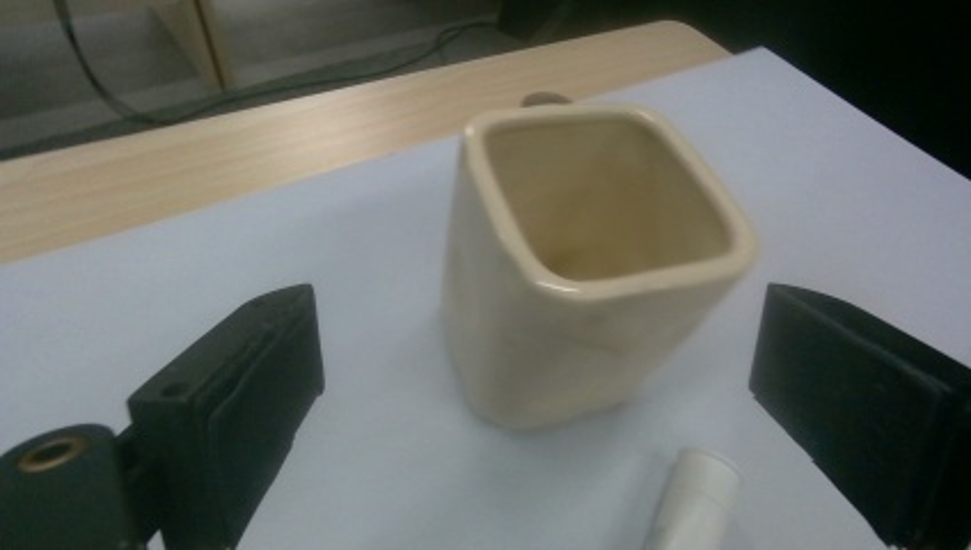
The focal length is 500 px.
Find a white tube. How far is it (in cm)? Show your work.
Position in the image: (690, 525)
Edges: (665, 496), (727, 518)
Apparent size = √((727 - 665)² + (518 - 496)²) = 66 px
Physical size ≈ 2.4 cm
Distance from the camera = focal length · physical size / apparent size = 500 · 2.4 / 66 = 18.2 cm
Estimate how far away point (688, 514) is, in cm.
18.4
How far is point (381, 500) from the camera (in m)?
0.19
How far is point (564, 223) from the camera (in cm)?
21.8
